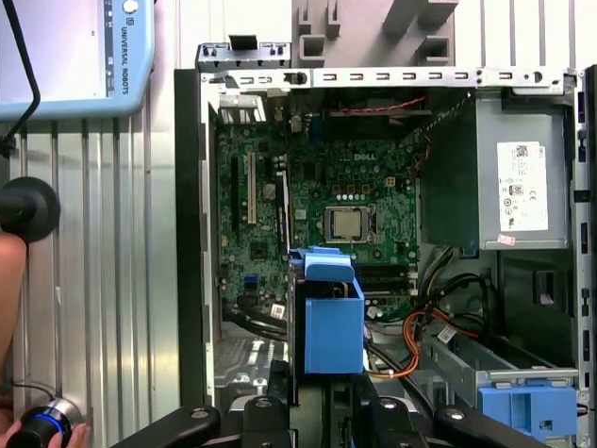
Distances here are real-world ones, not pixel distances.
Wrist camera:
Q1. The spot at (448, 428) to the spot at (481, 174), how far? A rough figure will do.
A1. 27 cm

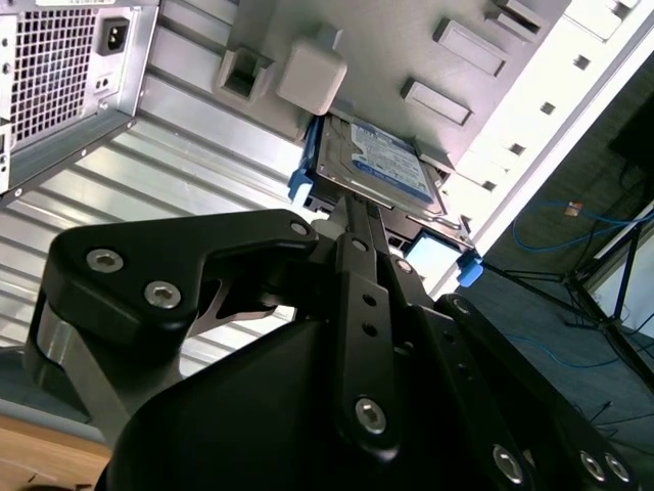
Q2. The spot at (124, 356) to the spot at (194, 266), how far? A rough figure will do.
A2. 2 cm

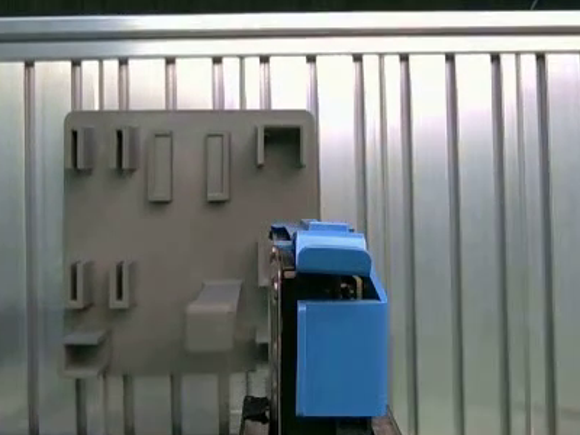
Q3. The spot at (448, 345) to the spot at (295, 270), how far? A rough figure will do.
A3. 40 cm

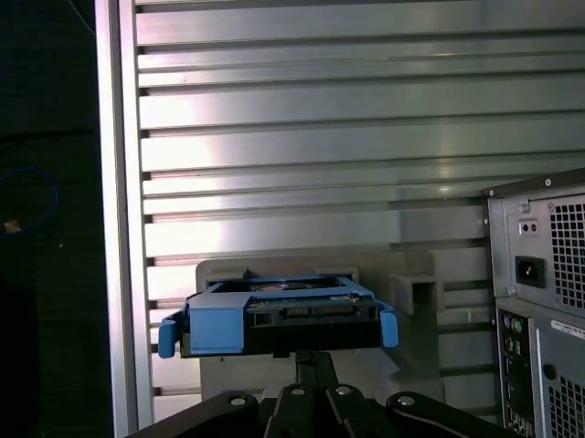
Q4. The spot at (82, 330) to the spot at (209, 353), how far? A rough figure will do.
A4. 116 cm

